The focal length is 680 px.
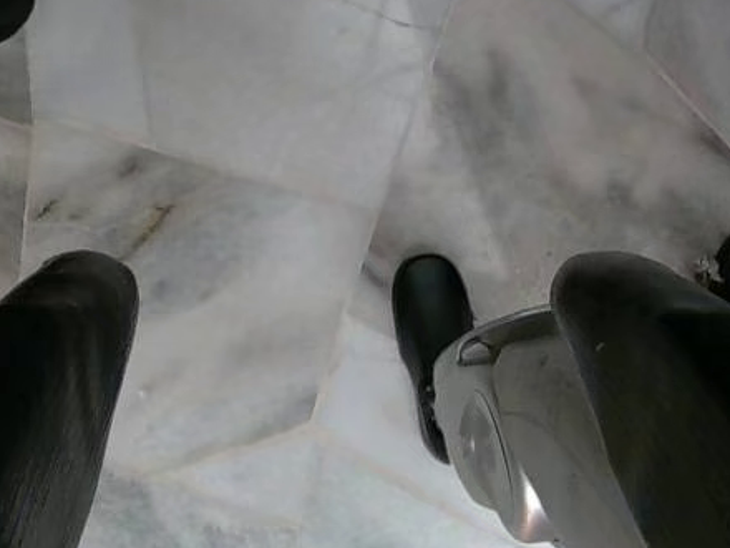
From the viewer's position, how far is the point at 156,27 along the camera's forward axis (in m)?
0.625

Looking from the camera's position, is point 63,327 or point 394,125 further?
point 394,125

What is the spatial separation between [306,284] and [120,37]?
30.1 cm

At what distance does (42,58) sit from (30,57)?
0.012 m

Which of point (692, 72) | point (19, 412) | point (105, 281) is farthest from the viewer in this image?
point (692, 72)

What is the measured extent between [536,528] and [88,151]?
54.4 centimetres

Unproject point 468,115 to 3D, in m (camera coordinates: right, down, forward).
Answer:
(0.097, -0.150, 0.637)

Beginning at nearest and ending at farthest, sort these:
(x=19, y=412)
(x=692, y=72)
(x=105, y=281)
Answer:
(x=19, y=412), (x=105, y=281), (x=692, y=72)

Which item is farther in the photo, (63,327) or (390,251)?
(390,251)

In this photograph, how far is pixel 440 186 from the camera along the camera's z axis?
0.642 metres

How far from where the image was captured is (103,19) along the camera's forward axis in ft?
2.045

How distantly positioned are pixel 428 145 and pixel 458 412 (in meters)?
0.353

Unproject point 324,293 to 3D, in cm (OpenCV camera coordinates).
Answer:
(-4.0, 1.8, 64.9)

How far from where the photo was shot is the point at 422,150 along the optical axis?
639mm

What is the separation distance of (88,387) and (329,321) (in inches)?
22.62

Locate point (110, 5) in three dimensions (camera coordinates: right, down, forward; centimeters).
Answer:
(-24.7, -26.0, 62.2)

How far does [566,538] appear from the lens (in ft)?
0.746

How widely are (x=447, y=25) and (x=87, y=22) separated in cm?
34.8

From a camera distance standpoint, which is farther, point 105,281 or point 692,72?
point 692,72

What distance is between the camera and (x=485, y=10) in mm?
629

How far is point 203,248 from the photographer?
64.5 centimetres

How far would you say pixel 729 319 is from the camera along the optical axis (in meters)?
0.079

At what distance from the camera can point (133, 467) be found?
0.667 metres
